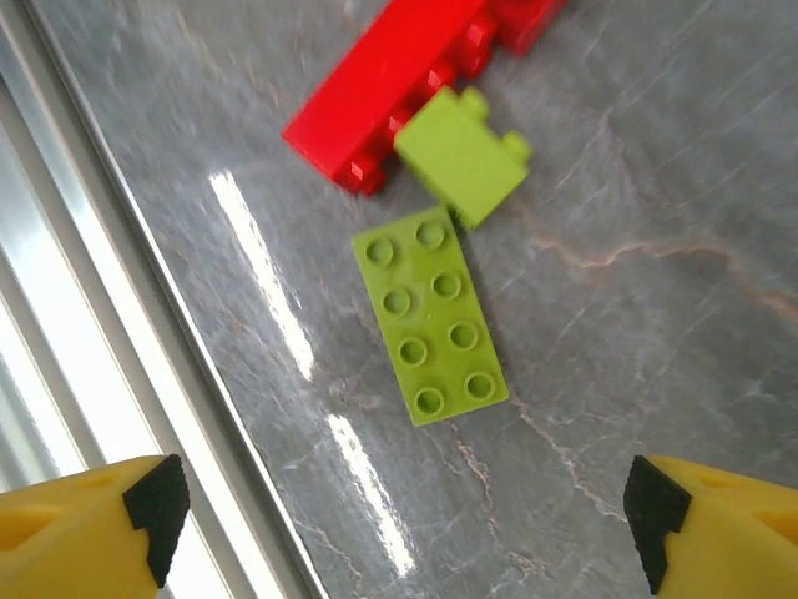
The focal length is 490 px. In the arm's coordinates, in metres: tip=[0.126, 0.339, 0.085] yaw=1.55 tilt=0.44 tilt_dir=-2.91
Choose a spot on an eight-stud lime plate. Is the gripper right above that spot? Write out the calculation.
Eight-stud lime plate: at (430, 318)
Where the gripper would land: (426, 404)
Offset right in the picture ≈ 0.001 m
Offset up in the picture ≈ 0.026 m
Picture right, in the arm's axes = (cos(yaw), sin(yaw)) = (cos(1.55), sin(1.55)) = (0.021, 1.000)
Picture up, in the arm's axes = (-sin(yaw), cos(yaw)) = (-1.000, 0.021)
Move = offset right * picture right + offset up * picture up = 0.001 * (0.021, 1.000) + 0.026 * (-1.000, 0.021) = (-0.026, 0.002) m
New position = tip + move = (0.126, 0.339) + (-0.026, 0.002) = (0.100, 0.341) m
Distance to move = sqrt((-0.026)^2 + 0.002^2) = 0.026 m
Lined up (within 0.02 m)? 0.026 >= 0.02, so no
